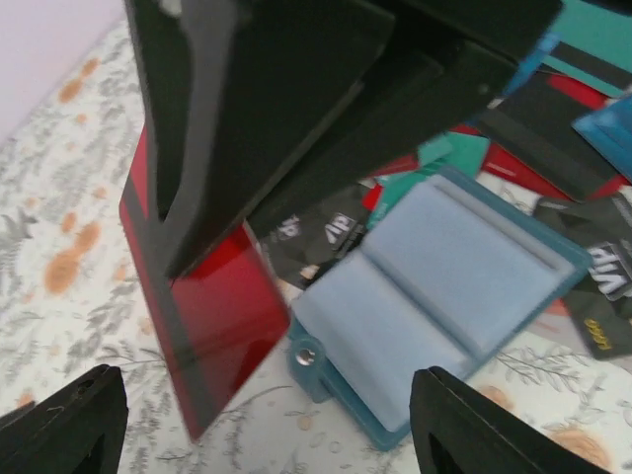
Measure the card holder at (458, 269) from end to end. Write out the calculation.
Actual size ≈ 16.3 cm
Opposite edges: (321, 401), (519, 211)
Apparent size = sqrt((519 - 321)^2 + (401 - 211)^2) = 274 px
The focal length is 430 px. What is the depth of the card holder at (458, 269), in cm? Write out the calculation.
Distance = focal length * actual size / apparent size = 430 * 16.3 / 274 = 25.6 cm
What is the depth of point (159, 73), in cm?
8.9
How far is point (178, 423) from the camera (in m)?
0.300
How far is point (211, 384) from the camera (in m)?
0.107
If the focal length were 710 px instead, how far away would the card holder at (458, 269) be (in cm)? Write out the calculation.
Distance = focal length * actual size / apparent size = 710 * 16.3 / 274 = 42.2 cm
